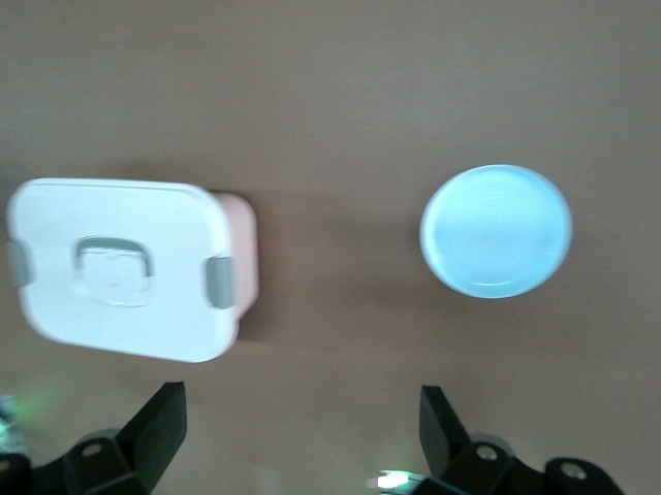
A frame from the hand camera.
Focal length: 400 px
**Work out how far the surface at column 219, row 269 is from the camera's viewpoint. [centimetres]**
49.8 centimetres

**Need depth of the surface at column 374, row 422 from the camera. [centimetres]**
67.5 centimetres

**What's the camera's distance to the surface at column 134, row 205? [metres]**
0.503 metres

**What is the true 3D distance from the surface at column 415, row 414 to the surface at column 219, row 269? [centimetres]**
40.1 centimetres

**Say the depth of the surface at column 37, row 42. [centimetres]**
65.2 centimetres

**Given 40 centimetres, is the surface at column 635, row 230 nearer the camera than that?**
no

